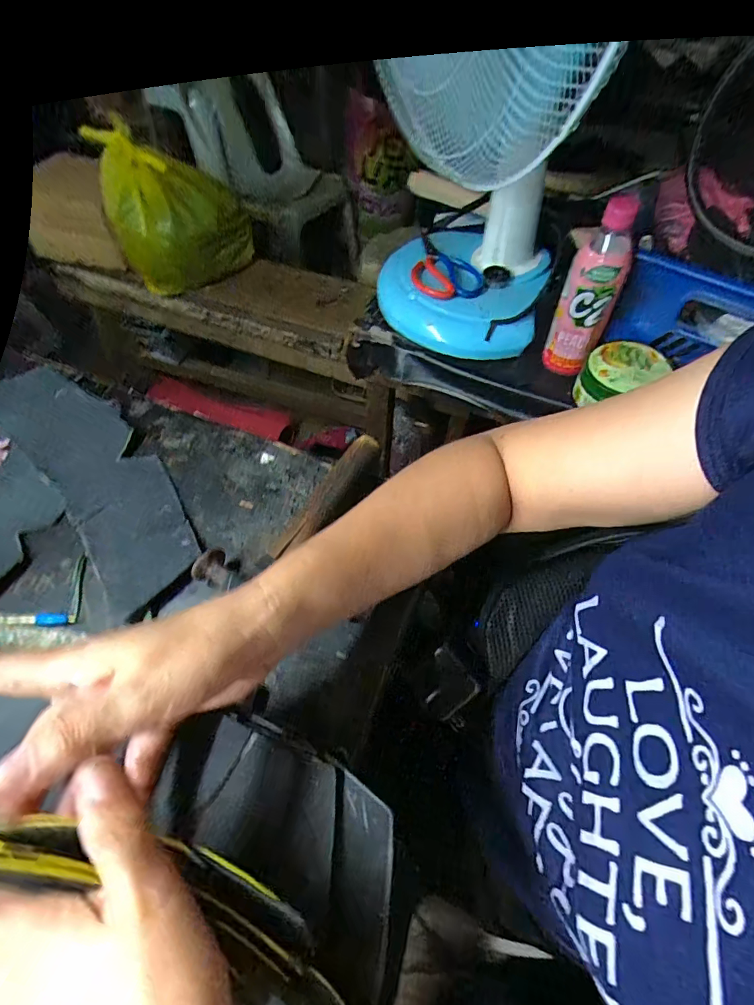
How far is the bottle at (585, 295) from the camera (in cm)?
53.5
